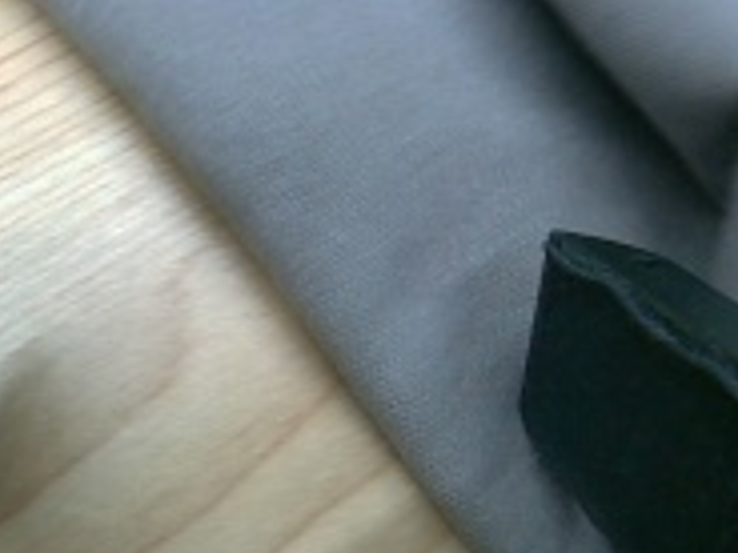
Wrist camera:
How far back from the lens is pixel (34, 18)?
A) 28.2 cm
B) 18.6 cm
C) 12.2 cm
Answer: C) 12.2 cm
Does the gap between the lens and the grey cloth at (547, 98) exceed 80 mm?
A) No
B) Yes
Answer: B) Yes
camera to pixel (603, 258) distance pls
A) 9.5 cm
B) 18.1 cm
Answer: A) 9.5 cm
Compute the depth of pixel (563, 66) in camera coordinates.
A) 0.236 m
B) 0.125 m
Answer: B) 0.125 m
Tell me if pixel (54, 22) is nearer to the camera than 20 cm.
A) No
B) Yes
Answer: B) Yes
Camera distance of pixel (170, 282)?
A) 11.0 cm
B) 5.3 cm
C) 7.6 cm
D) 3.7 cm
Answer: A) 11.0 cm
